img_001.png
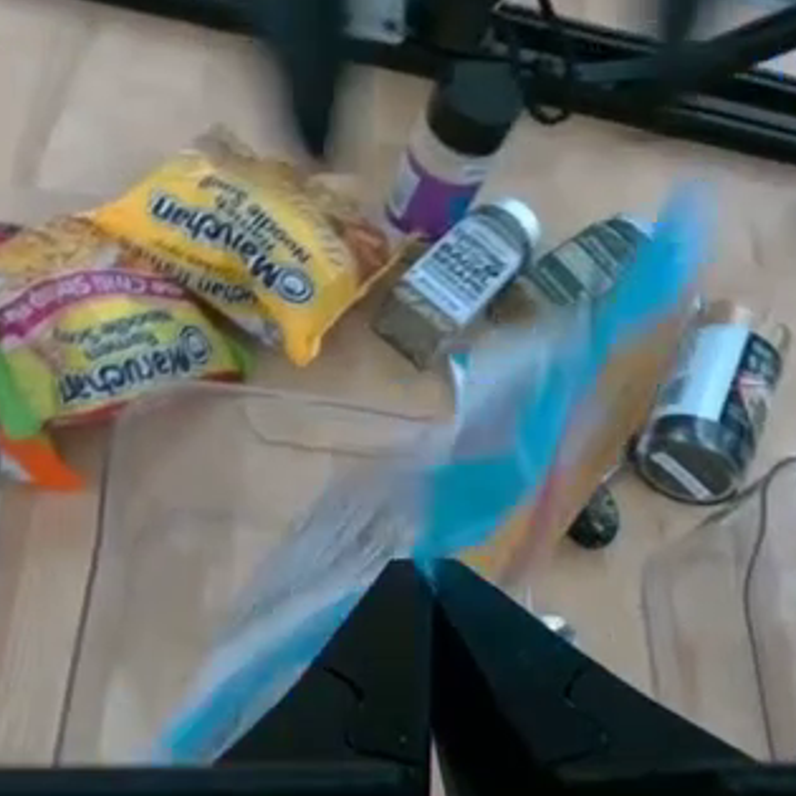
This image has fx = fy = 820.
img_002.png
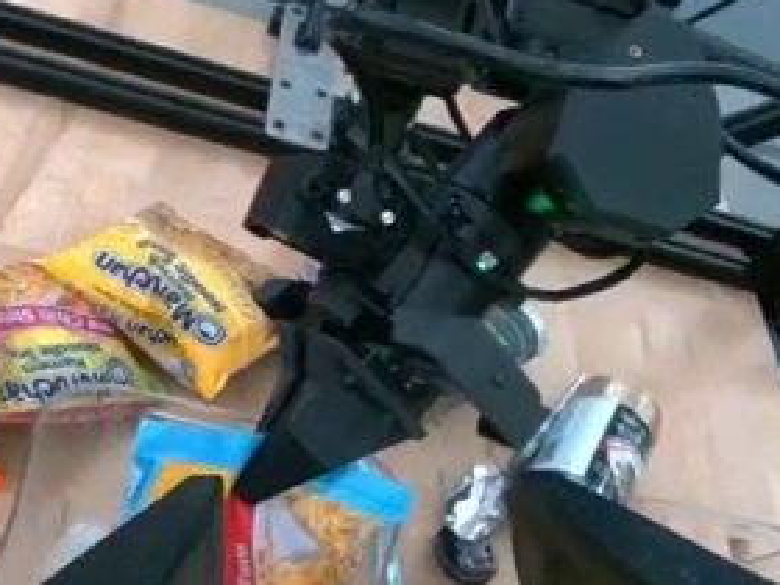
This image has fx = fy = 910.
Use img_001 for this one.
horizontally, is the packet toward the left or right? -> left
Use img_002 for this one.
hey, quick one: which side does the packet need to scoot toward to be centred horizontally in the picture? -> right
